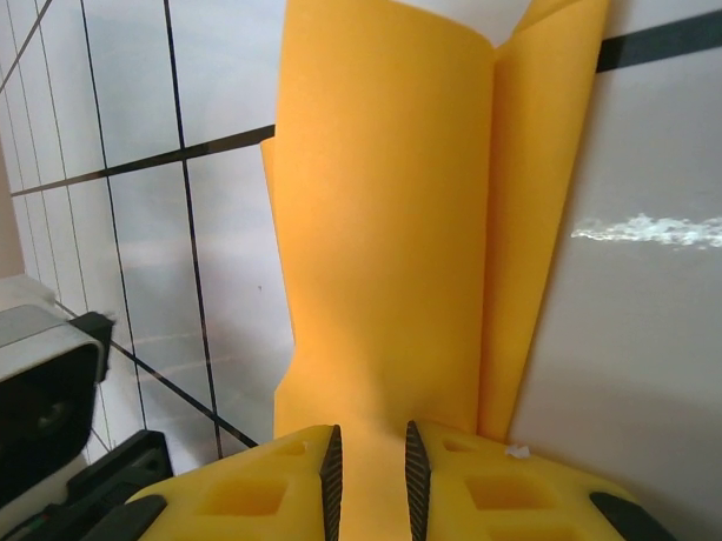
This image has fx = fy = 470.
Q1. At what distance from the camera does point (x=628, y=352) appear? [mm]
A1. 64

Q2. At what distance from the camera does point (x=368, y=462) appear? [mm]
A2. 102

Q3. At what distance from the camera does point (x=555, y=92) appear? [mm]
A3. 64

Q4. At what distance from the camera does point (x=568, y=418) appear? [mm]
A4. 72

Q5. At what distance from the camera does point (x=673, y=532) appear? [mm]
A5. 63

